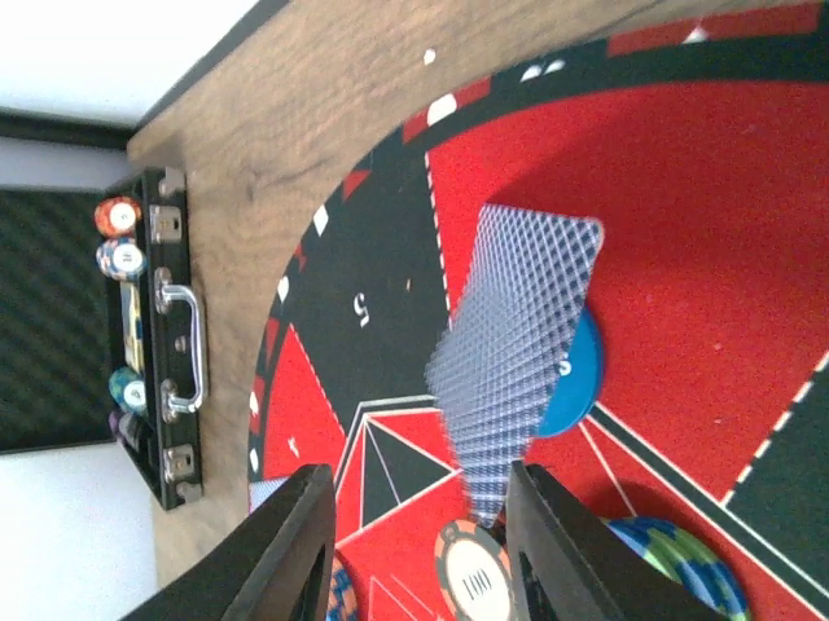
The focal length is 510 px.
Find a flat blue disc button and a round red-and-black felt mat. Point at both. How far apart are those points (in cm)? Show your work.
Flat blue disc button: pixel (579, 388), depth ≈ 14.0 cm
Round red-and-black felt mat: pixel (727, 233), depth ≈ 11.0 cm
Difference in the image plane ≈ 4.5 cm
Depth difference = 14.0 − 11.0 = 3.0 cm
Distance = √(difference in the image plane² + depth difference²) = √(4.5² + 3.0²) = 5.4 cm
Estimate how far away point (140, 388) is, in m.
0.539
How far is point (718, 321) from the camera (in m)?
0.113
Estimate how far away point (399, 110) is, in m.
0.199
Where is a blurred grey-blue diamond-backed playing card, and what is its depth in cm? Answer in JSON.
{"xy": [517, 324], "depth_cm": 15.1}
